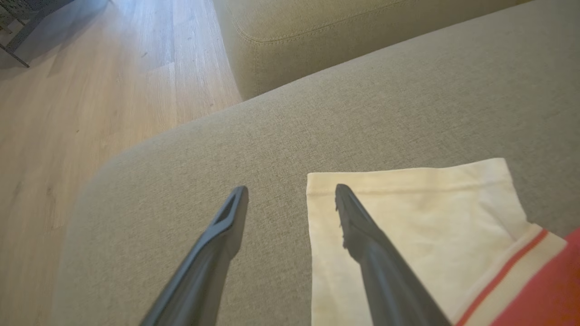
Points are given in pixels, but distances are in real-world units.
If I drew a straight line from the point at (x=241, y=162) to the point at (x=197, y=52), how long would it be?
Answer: 35.7 inches
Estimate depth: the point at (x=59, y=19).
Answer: 54.1 inches
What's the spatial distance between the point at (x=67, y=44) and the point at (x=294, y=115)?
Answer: 66.1 inches
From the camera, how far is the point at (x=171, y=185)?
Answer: 8.4 inches
